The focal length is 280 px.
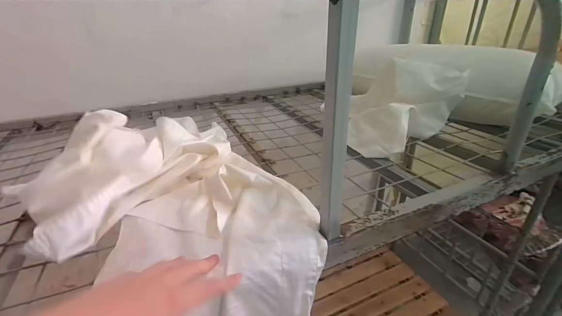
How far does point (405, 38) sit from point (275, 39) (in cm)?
60.2

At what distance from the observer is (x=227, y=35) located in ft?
4.60

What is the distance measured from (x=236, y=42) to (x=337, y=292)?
54.71 inches

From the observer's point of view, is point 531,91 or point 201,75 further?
point 201,75

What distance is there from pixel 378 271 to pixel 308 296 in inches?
53.64

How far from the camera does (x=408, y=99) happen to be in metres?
0.71

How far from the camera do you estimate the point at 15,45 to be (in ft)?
3.61

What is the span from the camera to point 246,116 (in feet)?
3.03

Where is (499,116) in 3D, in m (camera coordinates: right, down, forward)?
(0.523, -0.100, 0.663)

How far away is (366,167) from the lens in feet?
2.02

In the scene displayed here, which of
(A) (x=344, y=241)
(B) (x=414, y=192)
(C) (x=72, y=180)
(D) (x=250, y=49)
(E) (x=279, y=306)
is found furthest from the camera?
(D) (x=250, y=49)

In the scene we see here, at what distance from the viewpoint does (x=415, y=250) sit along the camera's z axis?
163.9 centimetres

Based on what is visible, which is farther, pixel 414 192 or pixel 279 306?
pixel 414 192

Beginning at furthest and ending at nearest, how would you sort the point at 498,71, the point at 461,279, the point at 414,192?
1. the point at 461,279
2. the point at 498,71
3. the point at 414,192

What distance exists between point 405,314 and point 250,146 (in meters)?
1.22

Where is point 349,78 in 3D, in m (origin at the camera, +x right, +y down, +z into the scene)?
(0.068, -0.079, 0.275)

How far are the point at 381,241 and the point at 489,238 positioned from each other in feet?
4.90

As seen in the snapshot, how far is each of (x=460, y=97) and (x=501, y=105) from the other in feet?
0.28

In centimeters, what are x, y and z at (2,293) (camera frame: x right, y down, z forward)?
(-36.4, 17.8, 36.3)

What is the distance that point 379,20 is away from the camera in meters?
1.13

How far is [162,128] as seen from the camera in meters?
0.59

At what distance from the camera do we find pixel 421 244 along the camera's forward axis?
64.31 inches
